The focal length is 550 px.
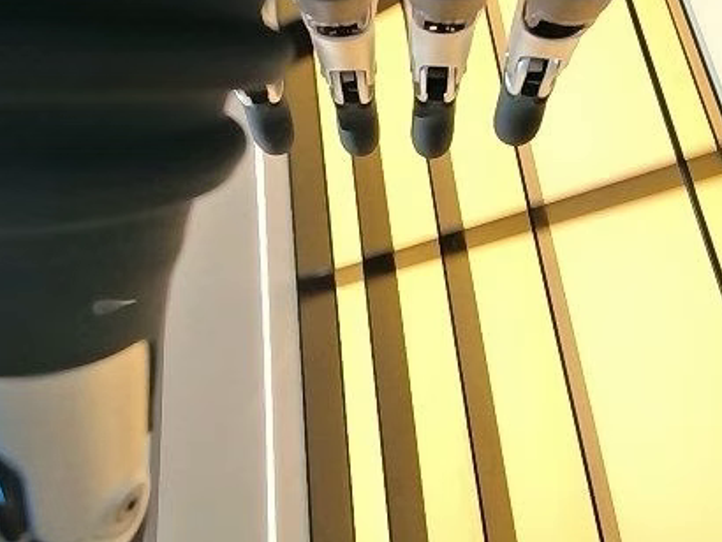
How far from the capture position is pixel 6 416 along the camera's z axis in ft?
0.232

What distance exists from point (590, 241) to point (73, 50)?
73.7 centimetres

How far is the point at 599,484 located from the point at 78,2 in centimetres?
72.6

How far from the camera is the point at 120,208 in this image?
63 mm

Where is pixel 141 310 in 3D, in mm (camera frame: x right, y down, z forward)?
(-29, 5, 74)

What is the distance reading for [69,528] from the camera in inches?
3.31

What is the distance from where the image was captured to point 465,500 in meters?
0.728

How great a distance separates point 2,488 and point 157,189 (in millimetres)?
50

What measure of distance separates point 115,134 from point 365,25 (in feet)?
0.325

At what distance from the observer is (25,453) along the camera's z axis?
74 mm

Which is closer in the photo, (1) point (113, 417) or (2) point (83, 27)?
(2) point (83, 27)

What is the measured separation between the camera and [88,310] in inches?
2.68

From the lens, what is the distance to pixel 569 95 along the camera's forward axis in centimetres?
76.8

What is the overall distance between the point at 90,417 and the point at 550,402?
2.292 feet

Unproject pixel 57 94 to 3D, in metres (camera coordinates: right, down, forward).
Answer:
(-0.030, -0.017, 0.056)

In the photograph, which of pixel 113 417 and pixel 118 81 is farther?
pixel 113 417

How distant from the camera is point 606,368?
2.216 feet

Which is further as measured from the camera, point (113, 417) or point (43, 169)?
point (113, 417)

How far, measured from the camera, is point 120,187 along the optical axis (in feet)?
0.204

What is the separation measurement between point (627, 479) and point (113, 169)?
0.711m

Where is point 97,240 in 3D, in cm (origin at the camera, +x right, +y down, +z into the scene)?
(-3.0, -0.3, 6.4)
